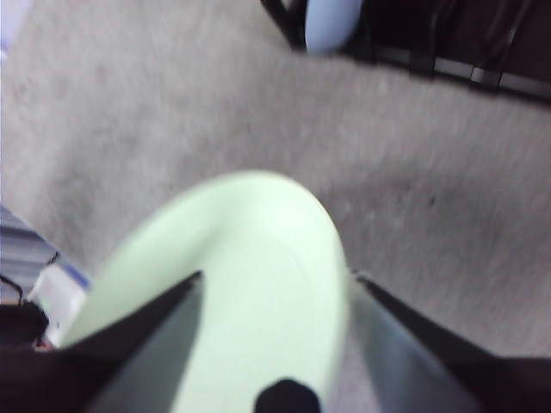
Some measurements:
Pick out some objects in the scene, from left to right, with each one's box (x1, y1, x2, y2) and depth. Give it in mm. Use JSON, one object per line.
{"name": "black dish rack", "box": [261, 0, 551, 102], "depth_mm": 331}
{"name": "light blue object", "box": [305, 0, 363, 53], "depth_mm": 283}

